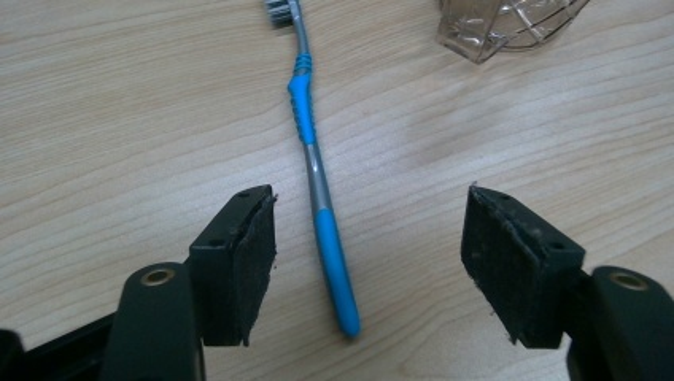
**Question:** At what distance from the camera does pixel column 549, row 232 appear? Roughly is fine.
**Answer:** 7 centimeters

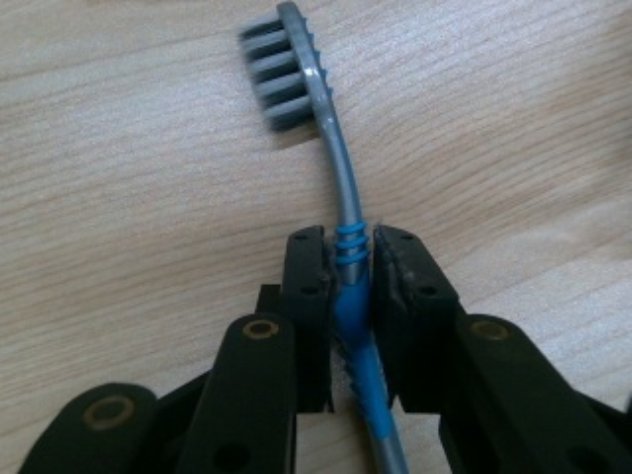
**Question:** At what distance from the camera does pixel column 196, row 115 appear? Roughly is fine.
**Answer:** 11 centimeters

